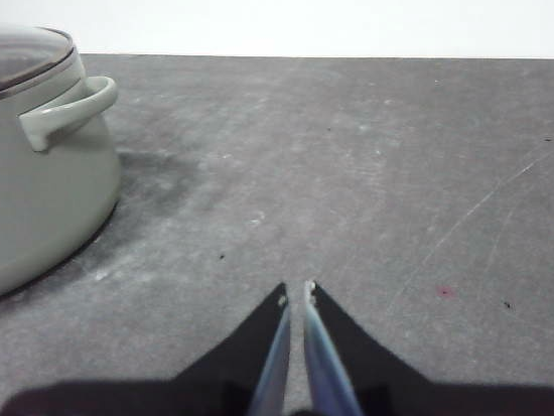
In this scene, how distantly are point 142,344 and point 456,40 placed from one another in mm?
636

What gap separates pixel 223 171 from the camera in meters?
0.45

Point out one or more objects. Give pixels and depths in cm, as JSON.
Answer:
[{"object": "pot", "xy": [28, 178], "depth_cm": 29.0}]

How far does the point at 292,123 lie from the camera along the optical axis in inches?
21.12

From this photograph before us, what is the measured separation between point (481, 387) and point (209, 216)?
34.1 centimetres

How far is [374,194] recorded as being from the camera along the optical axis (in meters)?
0.39

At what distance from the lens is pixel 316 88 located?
2.075 feet

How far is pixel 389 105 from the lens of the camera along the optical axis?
556 mm

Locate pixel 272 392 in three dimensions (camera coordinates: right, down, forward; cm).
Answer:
(-0.1, 3.7, 9.3)

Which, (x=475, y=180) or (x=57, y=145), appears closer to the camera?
(x=57, y=145)

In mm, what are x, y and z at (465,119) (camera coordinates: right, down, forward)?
(212, -99, 501)

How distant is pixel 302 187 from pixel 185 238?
115 millimetres

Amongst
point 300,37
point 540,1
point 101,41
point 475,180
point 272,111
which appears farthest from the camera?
point 101,41

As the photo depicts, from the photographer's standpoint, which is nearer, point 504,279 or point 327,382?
point 327,382

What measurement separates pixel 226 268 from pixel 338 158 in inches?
7.22

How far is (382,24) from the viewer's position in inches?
27.82

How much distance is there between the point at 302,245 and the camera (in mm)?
342

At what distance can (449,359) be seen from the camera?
0.810 ft
